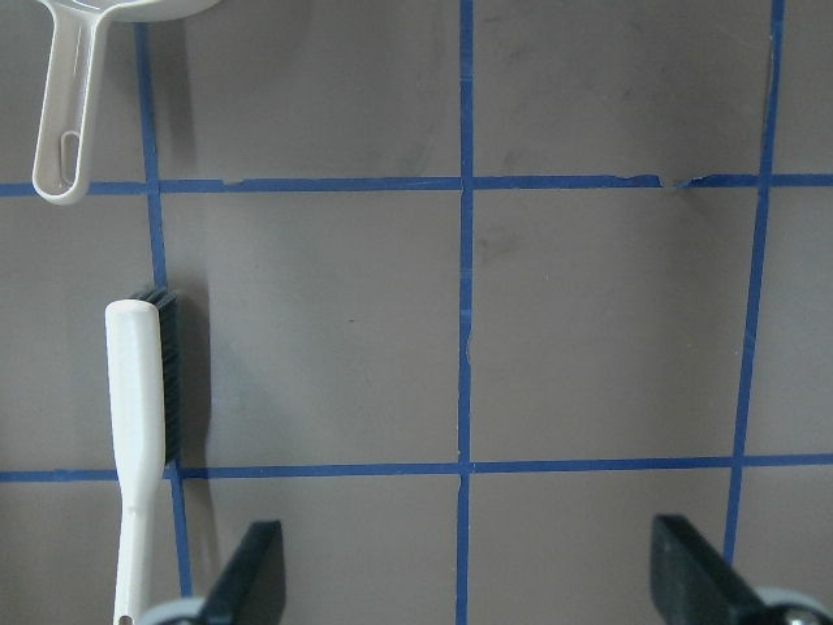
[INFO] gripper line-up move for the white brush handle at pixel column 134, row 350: Left: 0.218 m / up: 0.005 m
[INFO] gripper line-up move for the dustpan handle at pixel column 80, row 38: Left: 0.236 m / up: 0.216 m
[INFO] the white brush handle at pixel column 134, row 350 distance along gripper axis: 0.275 m
